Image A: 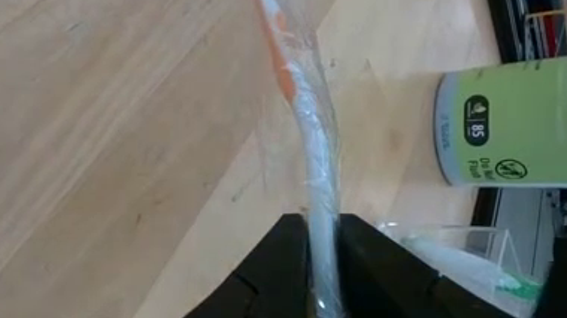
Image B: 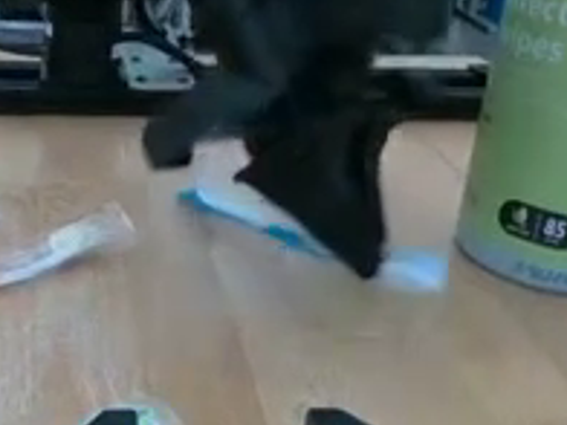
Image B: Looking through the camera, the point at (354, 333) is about 448 millimeters away.
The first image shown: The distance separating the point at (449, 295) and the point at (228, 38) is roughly 161 millimeters.
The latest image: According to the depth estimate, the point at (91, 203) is 545 millimeters from the camera.
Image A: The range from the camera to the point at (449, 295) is 69 millimeters.
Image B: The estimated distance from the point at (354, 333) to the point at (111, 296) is 117 millimeters.
